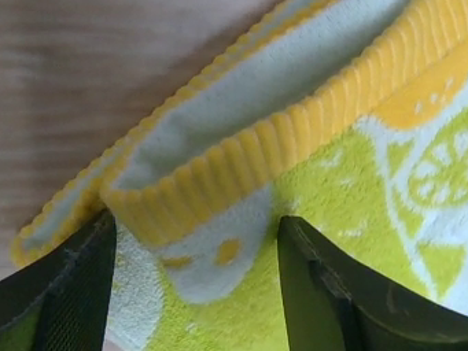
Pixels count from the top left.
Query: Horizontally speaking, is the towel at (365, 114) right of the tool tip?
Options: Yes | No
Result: Yes
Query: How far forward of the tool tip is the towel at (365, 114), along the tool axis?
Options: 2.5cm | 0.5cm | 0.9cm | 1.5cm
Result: 2.5cm
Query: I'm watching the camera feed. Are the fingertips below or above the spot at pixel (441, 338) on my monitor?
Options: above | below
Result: above
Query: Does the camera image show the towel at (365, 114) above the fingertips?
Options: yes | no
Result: yes
